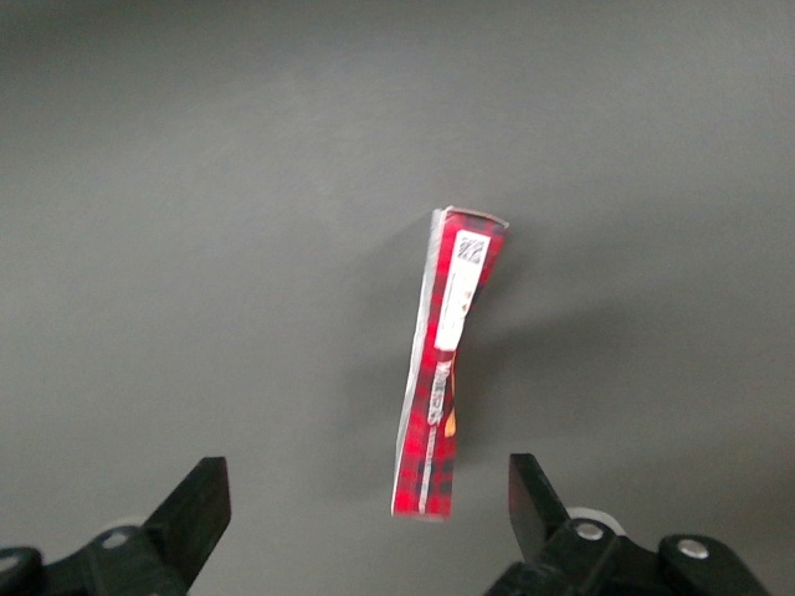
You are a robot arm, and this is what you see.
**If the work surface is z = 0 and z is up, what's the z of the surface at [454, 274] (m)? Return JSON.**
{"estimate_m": 0.109}

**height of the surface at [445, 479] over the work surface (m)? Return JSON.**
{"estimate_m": 0.109}

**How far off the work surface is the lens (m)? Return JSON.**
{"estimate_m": 0.400}

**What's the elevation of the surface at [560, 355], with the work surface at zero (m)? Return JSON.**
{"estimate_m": 0.000}

